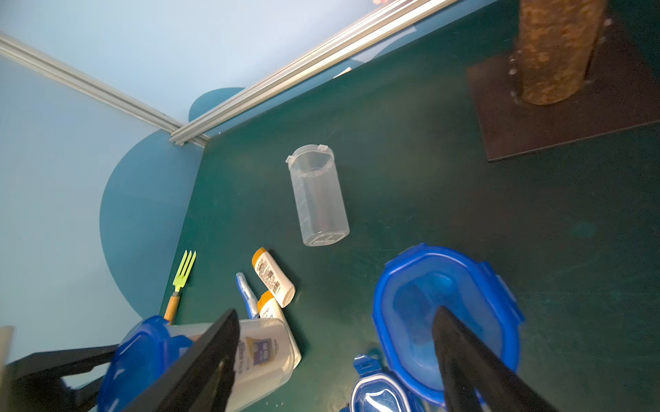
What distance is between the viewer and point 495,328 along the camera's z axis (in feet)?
0.436

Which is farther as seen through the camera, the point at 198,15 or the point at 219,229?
the point at 219,229

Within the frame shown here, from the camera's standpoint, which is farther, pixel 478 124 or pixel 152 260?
pixel 152 260

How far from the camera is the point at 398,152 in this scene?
1.199 ft

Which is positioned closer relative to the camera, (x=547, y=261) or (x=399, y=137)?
(x=547, y=261)

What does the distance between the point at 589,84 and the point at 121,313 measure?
1.041 meters

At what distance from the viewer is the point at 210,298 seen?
54.6 centimetres

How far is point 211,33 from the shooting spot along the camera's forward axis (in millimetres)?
475

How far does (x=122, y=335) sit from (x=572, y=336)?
3.085ft

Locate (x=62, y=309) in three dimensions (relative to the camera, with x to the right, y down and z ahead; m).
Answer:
(-0.655, 0.267, 0.564)

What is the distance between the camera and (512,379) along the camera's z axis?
0.202 feet

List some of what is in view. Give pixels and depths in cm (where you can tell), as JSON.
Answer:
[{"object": "tilted jar", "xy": [264, 349]}, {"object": "toothbrush", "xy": [246, 294], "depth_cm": 45.2}]

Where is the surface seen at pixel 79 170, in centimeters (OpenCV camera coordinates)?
(-66.2, -5.3, 60.7)

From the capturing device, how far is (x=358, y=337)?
0.319 m

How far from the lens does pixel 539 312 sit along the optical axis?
0.736 feet

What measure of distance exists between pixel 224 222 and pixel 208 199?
0.140 meters

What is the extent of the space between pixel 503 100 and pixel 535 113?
0.128 feet

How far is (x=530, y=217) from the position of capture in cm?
24.9
